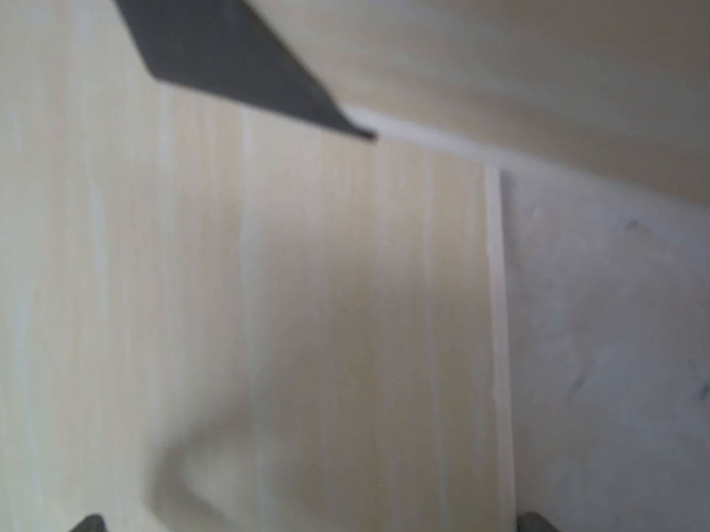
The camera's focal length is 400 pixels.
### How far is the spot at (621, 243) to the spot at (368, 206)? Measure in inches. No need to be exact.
2in

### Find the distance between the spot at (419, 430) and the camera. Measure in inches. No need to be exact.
4in

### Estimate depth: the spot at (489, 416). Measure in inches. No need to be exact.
4in

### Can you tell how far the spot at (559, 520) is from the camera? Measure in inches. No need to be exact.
4in

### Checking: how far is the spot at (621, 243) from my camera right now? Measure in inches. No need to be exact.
4in

